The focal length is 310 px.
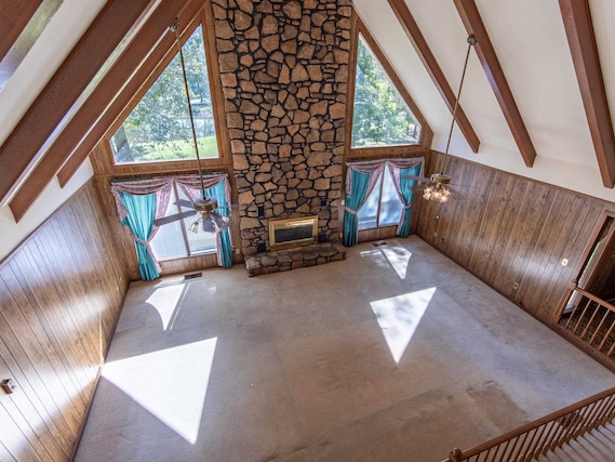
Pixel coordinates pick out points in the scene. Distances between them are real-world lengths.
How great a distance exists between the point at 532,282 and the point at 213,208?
5473 mm

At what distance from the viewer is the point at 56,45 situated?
1801 mm

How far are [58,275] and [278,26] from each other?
16.0ft

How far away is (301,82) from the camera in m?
5.74

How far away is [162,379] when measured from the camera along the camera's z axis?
4.37 meters

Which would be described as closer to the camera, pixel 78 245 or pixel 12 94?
pixel 12 94

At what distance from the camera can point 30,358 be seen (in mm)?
2995

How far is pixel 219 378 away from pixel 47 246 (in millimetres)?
2659

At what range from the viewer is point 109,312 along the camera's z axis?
5.09 metres

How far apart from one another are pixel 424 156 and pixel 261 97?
13.3 feet

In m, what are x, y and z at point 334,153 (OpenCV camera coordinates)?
(0.57, -1.62, 6.54)

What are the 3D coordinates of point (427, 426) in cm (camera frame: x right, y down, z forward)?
(143, 233, 372)

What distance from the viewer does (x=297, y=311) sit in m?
5.59

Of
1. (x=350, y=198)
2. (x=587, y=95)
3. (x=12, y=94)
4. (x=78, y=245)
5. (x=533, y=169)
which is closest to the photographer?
(x=12, y=94)

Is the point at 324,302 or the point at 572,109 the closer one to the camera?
the point at 572,109

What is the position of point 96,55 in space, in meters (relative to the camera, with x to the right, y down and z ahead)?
(-1.36, -1.13, 2.05)

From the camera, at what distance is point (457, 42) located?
440 centimetres

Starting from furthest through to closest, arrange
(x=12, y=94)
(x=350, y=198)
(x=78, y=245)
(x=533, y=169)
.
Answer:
(x=350, y=198) → (x=533, y=169) → (x=78, y=245) → (x=12, y=94)

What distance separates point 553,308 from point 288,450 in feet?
15.6

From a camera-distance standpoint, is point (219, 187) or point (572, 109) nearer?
point (572, 109)

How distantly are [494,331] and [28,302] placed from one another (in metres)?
6.20

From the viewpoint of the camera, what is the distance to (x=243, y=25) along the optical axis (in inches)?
201

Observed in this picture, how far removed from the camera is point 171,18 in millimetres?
2891
